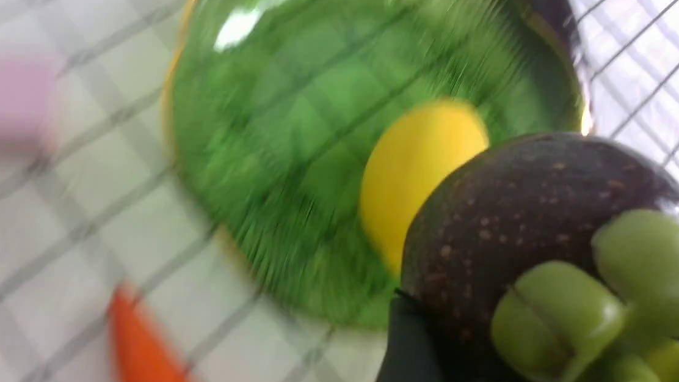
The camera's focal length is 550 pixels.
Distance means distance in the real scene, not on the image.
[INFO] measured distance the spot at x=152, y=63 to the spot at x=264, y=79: 0.066 m
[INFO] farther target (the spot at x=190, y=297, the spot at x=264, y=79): the spot at x=264, y=79
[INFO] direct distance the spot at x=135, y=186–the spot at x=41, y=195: 0.045 m
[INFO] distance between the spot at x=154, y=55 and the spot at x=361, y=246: 0.167 m
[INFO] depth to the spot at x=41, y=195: 0.287 m
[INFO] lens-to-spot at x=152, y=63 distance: 0.331 m
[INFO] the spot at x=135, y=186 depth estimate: 0.300 m
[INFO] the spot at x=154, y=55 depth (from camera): 0.333 m
